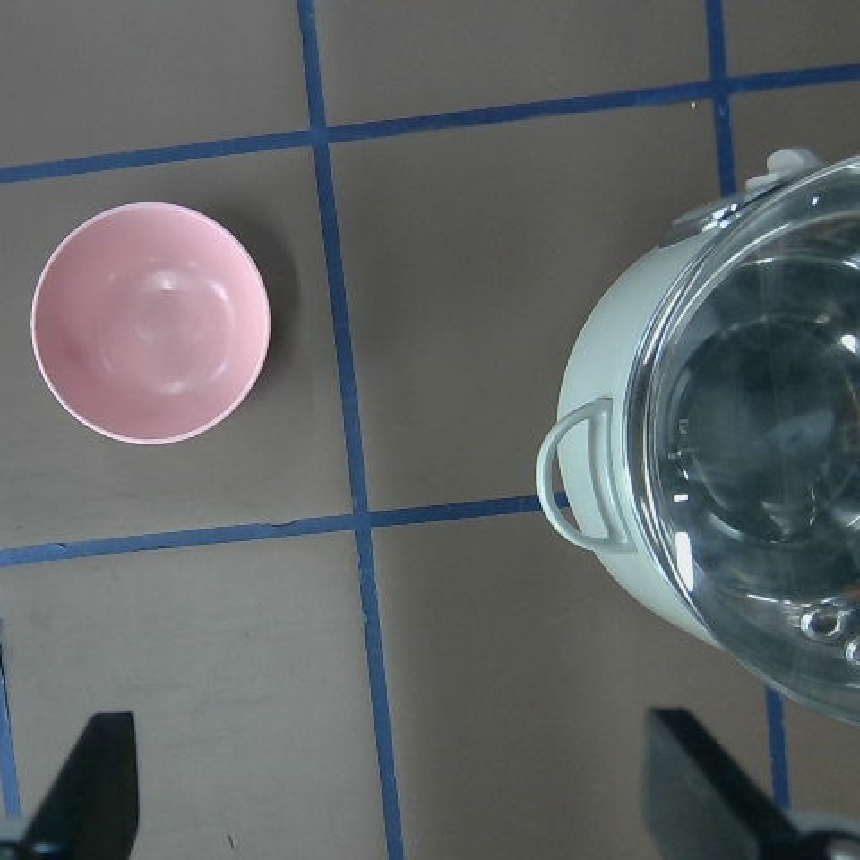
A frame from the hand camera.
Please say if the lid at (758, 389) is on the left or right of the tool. right
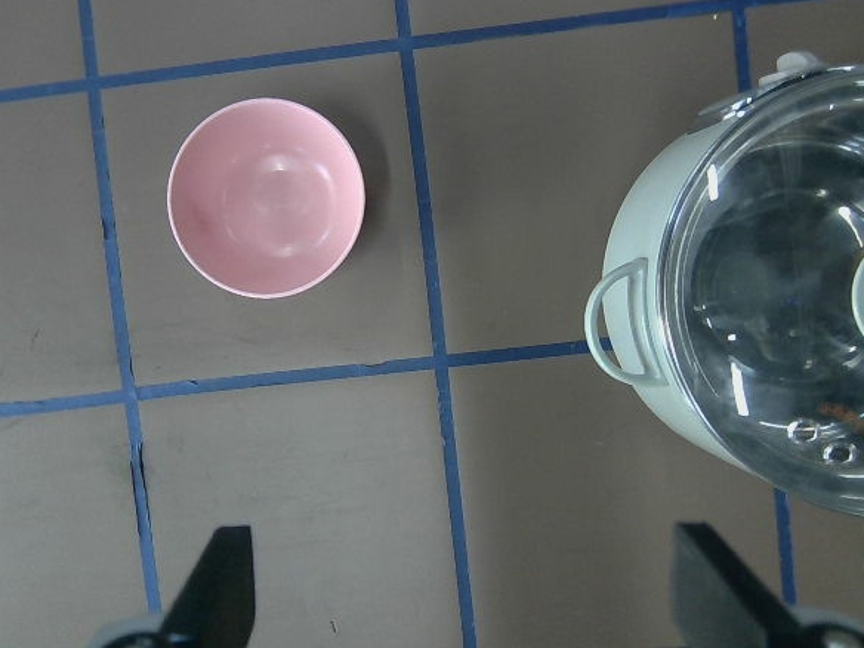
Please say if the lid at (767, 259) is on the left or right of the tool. right
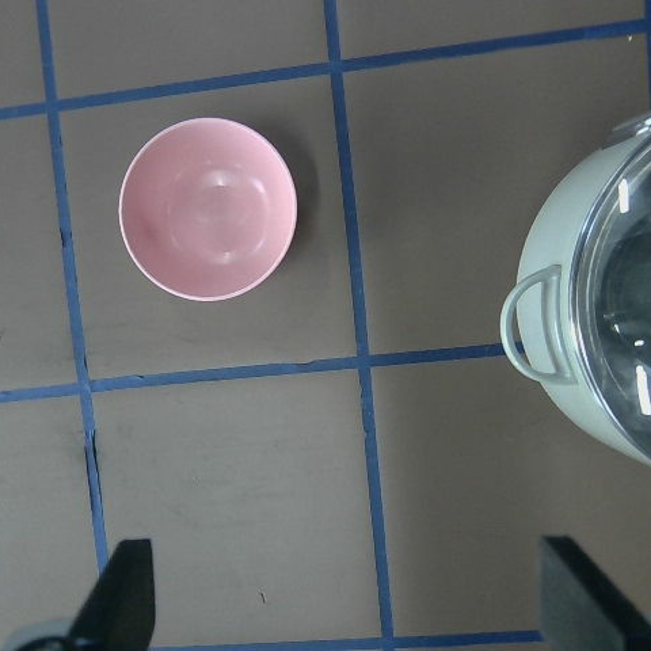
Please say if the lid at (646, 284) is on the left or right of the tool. right
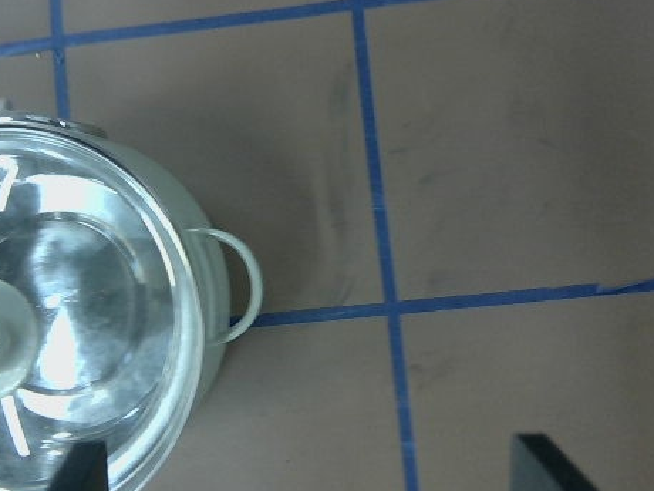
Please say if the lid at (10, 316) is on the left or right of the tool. left
